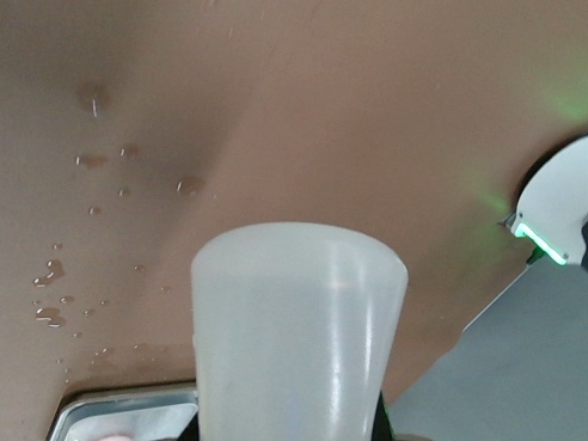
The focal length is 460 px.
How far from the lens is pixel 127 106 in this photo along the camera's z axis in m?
0.32

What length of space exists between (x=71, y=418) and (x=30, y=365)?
8.4 cm

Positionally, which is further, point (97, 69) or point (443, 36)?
point (443, 36)

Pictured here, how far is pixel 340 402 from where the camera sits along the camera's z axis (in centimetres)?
10.9

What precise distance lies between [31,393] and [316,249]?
501 millimetres

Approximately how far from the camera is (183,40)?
0.992 ft

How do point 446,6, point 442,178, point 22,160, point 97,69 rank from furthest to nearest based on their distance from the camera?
1. point 442,178
2. point 446,6
3. point 22,160
4. point 97,69

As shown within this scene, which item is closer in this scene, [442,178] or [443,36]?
[443,36]

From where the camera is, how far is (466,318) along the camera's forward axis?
0.83 m

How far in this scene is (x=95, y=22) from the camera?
0.28 m

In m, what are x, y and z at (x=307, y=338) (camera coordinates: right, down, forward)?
(0.003, 0.029, 0.112)

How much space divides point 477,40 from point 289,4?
177mm

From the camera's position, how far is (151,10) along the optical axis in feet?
0.93

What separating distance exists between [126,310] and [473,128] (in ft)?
1.29

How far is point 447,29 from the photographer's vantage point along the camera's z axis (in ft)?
1.21

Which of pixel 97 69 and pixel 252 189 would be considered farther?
pixel 252 189

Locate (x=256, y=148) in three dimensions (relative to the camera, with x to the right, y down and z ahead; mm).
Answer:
(-30, -58, 382)

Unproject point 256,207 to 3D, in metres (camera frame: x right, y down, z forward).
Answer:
(-0.034, -0.012, 0.428)

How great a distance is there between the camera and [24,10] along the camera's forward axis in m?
0.26

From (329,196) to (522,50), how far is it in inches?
8.80

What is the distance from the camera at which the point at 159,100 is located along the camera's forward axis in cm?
32.4

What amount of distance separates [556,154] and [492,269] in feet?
0.78

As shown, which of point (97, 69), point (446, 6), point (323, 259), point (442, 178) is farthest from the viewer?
point (442, 178)
